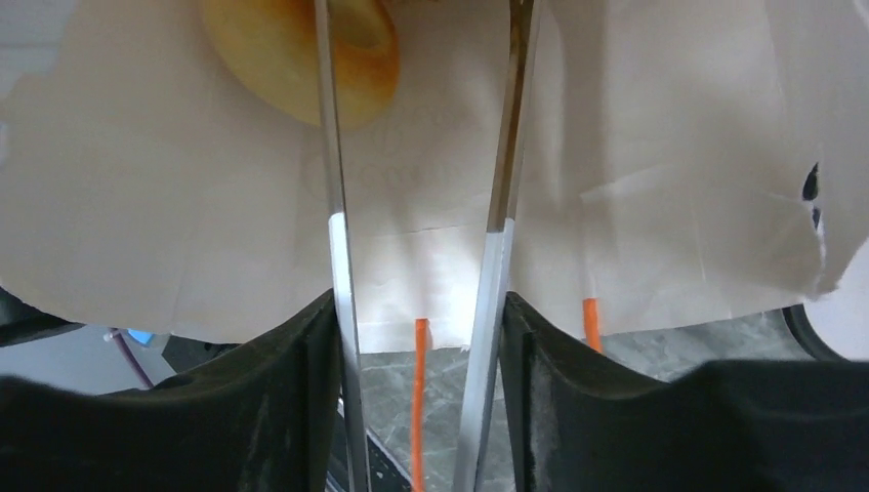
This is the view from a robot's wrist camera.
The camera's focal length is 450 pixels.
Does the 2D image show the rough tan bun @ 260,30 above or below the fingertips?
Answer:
above
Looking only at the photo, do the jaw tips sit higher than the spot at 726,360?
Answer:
yes
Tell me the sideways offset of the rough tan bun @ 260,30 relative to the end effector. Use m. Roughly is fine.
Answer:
0.06 to the left
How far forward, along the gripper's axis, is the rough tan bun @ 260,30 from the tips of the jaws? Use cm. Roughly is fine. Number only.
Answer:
8
